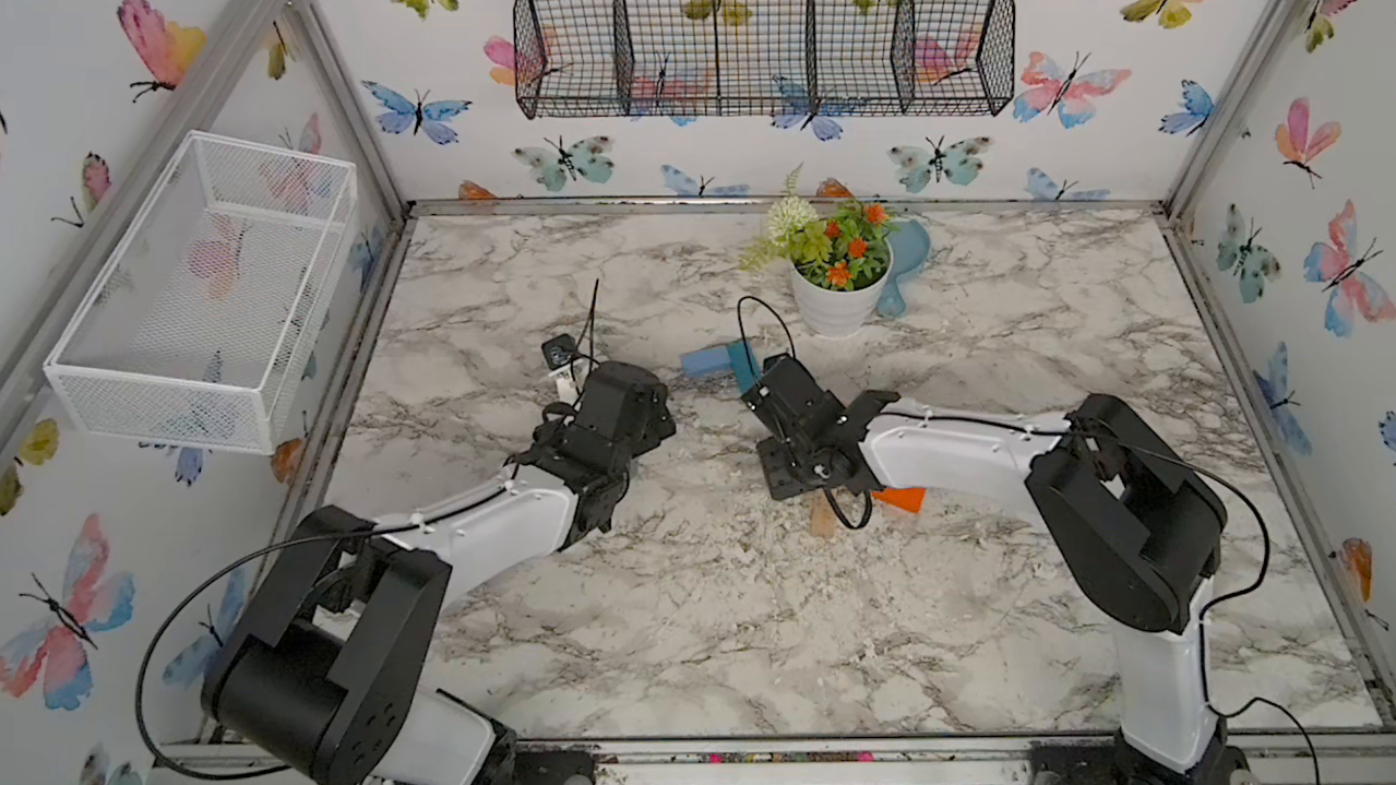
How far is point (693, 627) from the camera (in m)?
0.85
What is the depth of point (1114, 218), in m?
1.23
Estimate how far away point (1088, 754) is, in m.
0.78
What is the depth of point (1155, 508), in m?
0.53
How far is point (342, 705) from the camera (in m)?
0.43
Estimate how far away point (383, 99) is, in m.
1.13
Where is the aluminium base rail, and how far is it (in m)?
(691, 784), 0.771 m
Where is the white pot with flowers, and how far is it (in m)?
(842, 256), 0.989 m
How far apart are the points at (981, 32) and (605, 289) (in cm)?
59.1
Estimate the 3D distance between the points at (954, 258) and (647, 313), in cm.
44.2
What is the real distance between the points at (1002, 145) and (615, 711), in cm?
88.9
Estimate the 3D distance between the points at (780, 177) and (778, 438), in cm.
41.2
